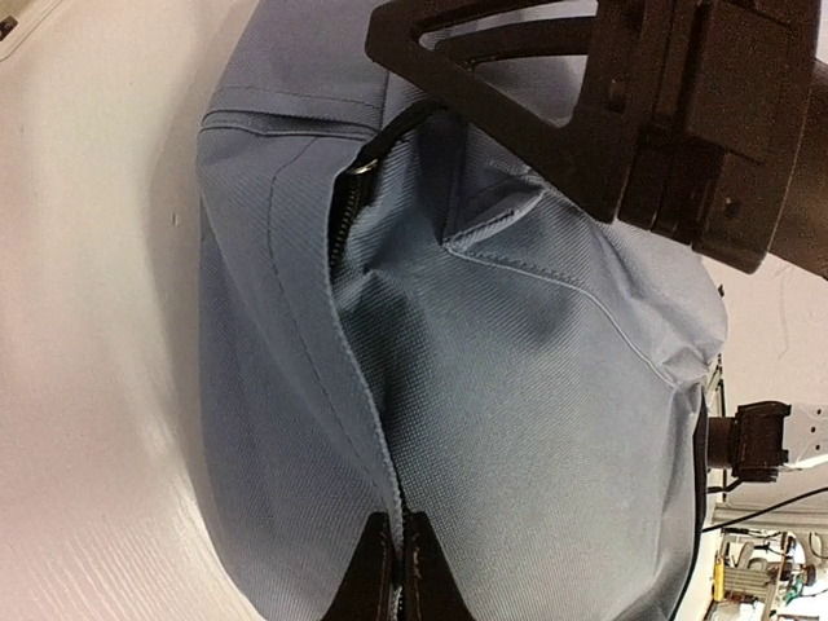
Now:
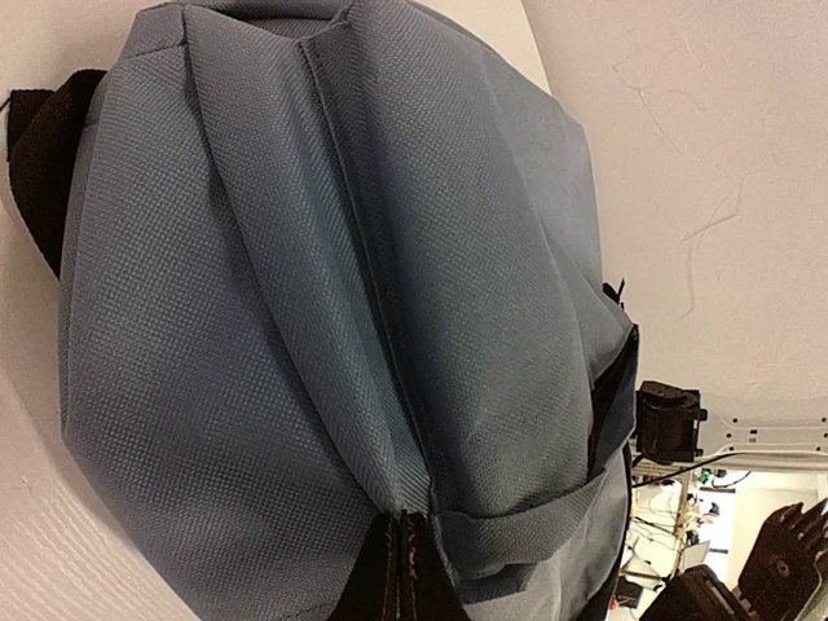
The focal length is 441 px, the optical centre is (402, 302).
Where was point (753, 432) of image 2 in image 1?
out of view
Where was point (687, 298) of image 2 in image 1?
[782, 337]
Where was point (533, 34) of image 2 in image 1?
hidden
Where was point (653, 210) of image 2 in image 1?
hidden
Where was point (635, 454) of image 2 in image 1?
[732, 483]
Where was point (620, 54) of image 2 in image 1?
hidden
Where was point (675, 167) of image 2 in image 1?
hidden
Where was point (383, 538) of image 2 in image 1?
on the gripper
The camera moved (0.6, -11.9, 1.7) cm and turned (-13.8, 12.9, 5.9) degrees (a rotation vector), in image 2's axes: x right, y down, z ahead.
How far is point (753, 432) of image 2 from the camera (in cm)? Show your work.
In image 1: out of view, so can't triangulate
Depth ≈ 35.5 cm
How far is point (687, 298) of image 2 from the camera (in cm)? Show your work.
In image 1: (782, 337)
Lens distortion: too large to triangulate
Depth ≈ 54.5 cm
